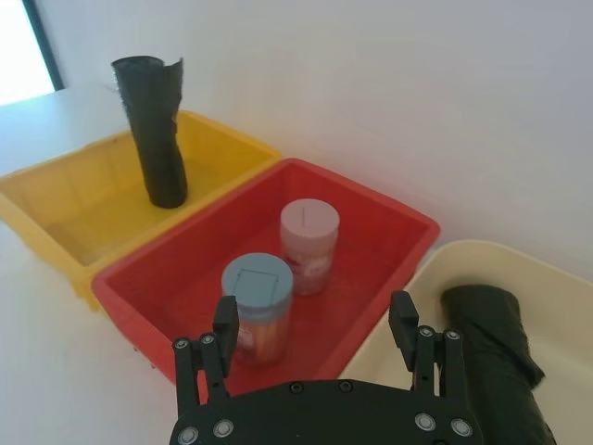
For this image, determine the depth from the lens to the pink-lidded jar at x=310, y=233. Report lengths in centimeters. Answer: 29.1 centimeters
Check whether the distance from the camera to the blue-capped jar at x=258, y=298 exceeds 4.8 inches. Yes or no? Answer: Yes
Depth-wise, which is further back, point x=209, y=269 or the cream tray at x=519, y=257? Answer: Point x=209, y=269
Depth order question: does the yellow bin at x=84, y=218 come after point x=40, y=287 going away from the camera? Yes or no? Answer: Yes
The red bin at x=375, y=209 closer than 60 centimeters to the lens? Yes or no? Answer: Yes
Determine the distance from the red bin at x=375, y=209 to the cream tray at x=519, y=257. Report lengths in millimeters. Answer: 127 millimeters
